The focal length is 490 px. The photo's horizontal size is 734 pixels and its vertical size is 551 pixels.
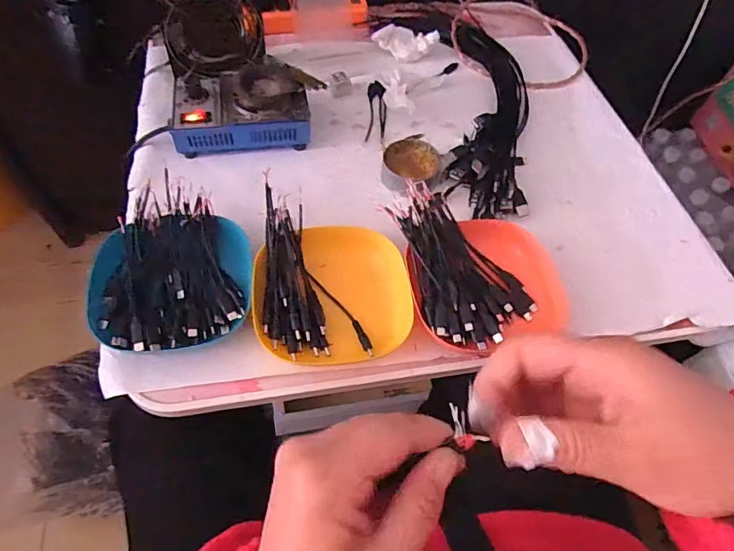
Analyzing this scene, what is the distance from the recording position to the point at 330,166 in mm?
555

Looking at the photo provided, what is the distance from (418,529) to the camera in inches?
7.94

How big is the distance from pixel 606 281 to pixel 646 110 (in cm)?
63.4

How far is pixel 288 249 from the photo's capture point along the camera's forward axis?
45.4 cm

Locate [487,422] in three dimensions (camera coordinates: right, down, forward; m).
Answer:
(0.056, 0.068, 0.230)

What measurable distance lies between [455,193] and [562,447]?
14.32 inches

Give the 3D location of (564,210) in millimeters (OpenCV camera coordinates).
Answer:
(214, -71, 543)

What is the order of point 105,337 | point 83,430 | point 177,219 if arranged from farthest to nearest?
1. point 83,430
2. point 177,219
3. point 105,337

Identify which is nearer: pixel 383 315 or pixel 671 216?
pixel 383 315

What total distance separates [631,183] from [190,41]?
21.36 inches

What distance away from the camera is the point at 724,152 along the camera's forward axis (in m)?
1.021

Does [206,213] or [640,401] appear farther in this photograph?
[206,213]

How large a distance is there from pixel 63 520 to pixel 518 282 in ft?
2.754

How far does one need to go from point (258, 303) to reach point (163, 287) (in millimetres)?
89

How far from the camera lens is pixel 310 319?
0.428 m

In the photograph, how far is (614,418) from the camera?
0.217m

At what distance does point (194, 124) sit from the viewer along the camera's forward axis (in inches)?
20.74

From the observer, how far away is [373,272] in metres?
0.454

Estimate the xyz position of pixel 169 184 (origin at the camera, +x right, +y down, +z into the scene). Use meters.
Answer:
(-0.193, -0.088, 0.475)

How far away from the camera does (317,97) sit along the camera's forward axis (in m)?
0.621

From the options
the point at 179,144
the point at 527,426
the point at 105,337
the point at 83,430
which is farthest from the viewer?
the point at 83,430

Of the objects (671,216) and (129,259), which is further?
(671,216)

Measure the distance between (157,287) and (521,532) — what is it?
36.4 cm
